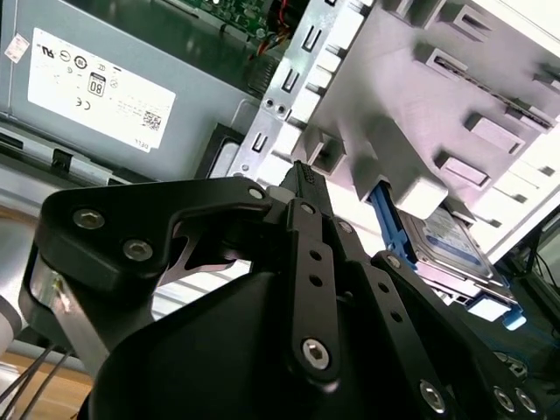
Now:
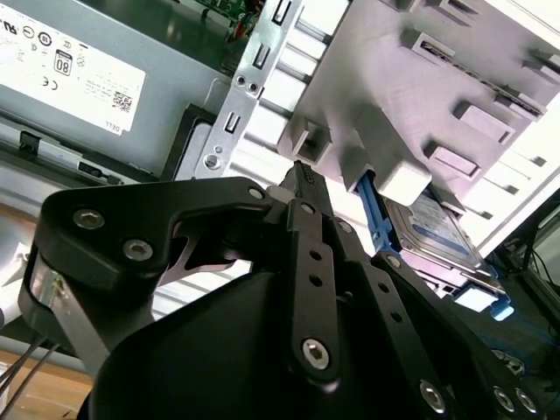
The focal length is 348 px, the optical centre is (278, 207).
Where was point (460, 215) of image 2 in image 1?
[471, 224]
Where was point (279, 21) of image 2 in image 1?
[309, 48]
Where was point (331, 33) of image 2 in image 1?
[346, 47]
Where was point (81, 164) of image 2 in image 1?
[111, 180]
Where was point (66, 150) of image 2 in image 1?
[97, 167]
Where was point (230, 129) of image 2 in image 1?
[257, 149]
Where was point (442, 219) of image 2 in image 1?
[453, 228]
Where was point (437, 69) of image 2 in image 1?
[450, 83]
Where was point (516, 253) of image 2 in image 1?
[520, 256]
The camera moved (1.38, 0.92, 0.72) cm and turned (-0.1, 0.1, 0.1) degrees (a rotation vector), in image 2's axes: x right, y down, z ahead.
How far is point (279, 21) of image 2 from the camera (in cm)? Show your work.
Match in image 1: (309, 48)
Lens distortion: small
Without the rotation = (309, 48) rotated by (0.1, -0.1, -0.1) degrees = (308, 47)
Shift in x = 308 − 279 = 29 px
Pixels from centre = 308 − 278 = 30 px
Depth = (focal length × move right − pixels from centre × move ahead) / shift = (348 × 1.38 − 30 × 0.72) / 29 = (480.24 − 21.6) / 29 = 458.64 / 29 = 15.8 cm
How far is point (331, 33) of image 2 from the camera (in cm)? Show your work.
Match in image 1: (346, 47)
Lens distortion: small
Without the rotation = (346, 47) rotated by (0.1, -0.1, -0.1) degrees = (345, 46)
Shift in x = 345 − 331 = 14 px
Pixels from centre = 345 − 278 = 67 px
Depth = (focal length × move right − pixels from centre × move ahead) / shift = (348 × 1.38 − 67 × 0.72) / 14 = (480.24 − 48.24) / 14 = 432 / 14 = 30.9 cm
